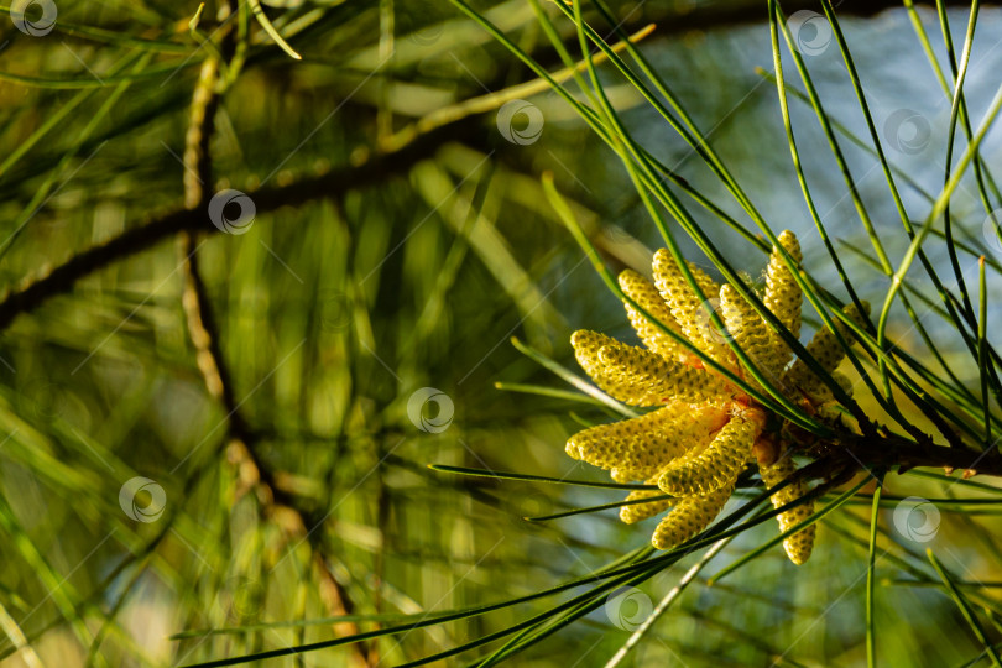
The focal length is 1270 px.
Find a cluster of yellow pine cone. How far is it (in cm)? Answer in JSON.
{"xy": [703, 398], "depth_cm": 16.2}
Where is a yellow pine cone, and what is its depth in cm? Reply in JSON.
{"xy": [642, 372], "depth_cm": 15.6}
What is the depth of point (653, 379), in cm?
15.7
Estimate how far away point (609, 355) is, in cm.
15.5
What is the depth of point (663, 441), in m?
0.161
